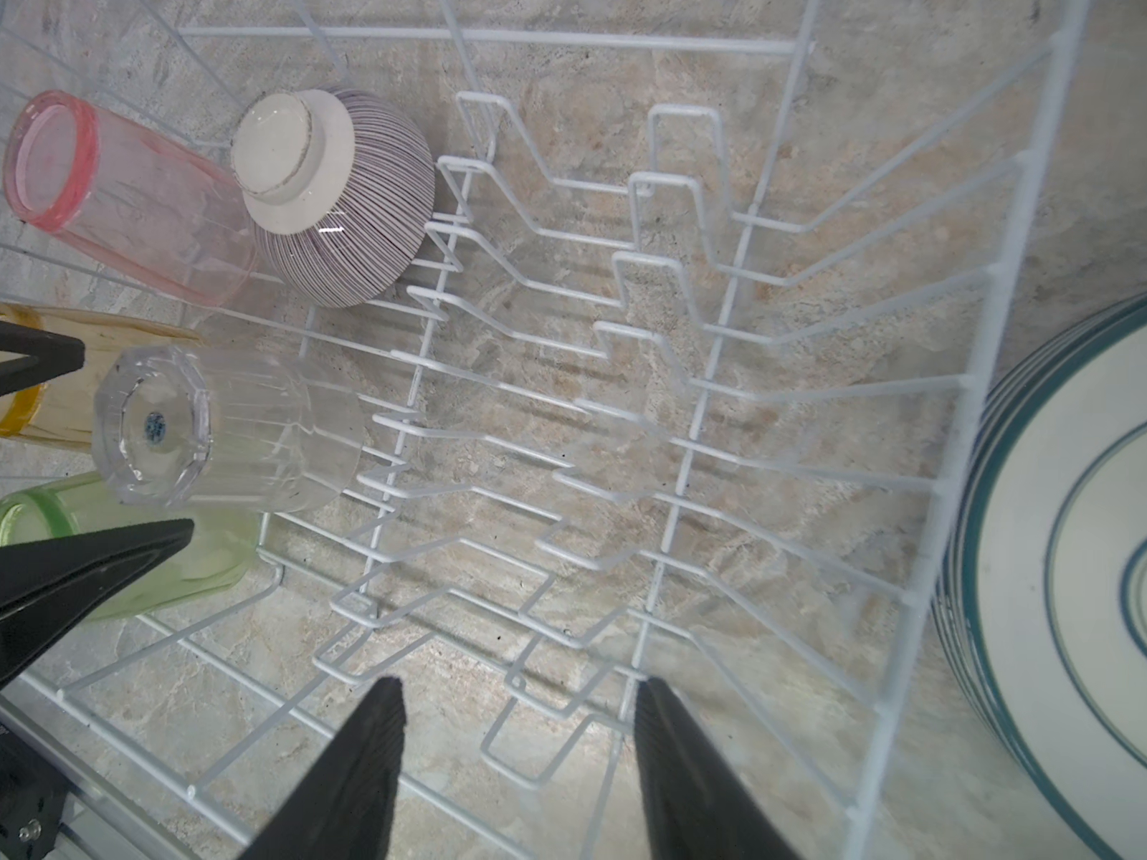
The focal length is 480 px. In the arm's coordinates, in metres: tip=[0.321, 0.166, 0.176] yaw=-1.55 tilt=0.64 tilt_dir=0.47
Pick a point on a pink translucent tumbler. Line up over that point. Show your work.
Pink translucent tumbler: at (108, 186)
Where the gripper would land: (612, 567)
Error right in the image ≈ -0.224 m
Error up in the image ≈ 0.176 m
Image right, in the arm's axes = (cos(yaw), sin(yaw)) = (cos(-1.55), sin(-1.55)) = (0.021, -1.000)
Image up, in the arm's axes = (-sin(yaw), cos(yaw)) = (1.000, 0.021)
Move = error right × image right + error up × image up = -0.224 × (0.021, -1.000) + 0.176 × (1.000, 0.021) = (0.171, 0.228) m
New position = tip + move = (0.321, 0.166) + (0.171, 0.228) = (0.492, 0.394) m
Distance to move = √(0.171² + 0.228²) = 0.285 m
Lined up before moving (within 0.02 m)? 0.285 ≥ 0.02, so no
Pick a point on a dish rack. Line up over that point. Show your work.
Dish rack: at (692, 347)
Where the gripper would land: (612, 567)
Error right in the image ≈ 0.043 m
Error up in the image ≈ 0.104 m
Image right, in the arm's axes = (cos(yaw), sin(yaw)) = (cos(-1.55), sin(-1.55)) = (0.021, -1.000)
Image up, in the arm's axes = (-sin(yaw), cos(yaw)) = (1.000, 0.021)
Move = error right × image right + error up × image up = 0.043 × (0.021, -1.000) + 0.104 × (1.000, 0.021) = (0.105, -0.041) m
New position = tip + move = (0.321, 0.166) + (0.105, -0.041) = (0.426, 0.125) m
Distance to move = √(0.105² + (-0.041)²) = 0.113 m
Lined up before moving (within 0.02 m)? 0.113 ≥ 0.02, so no
